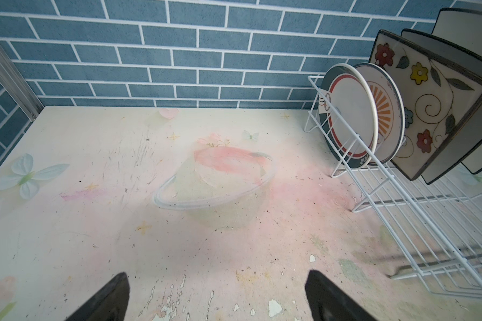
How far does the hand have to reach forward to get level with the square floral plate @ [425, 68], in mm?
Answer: 257
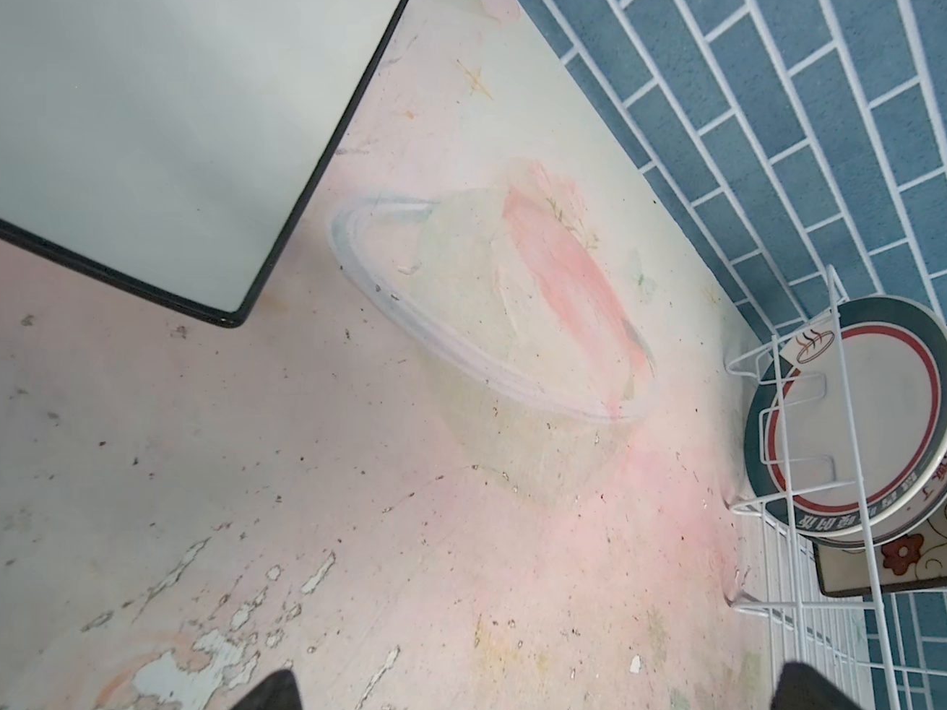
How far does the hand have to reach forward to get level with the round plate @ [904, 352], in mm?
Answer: 288
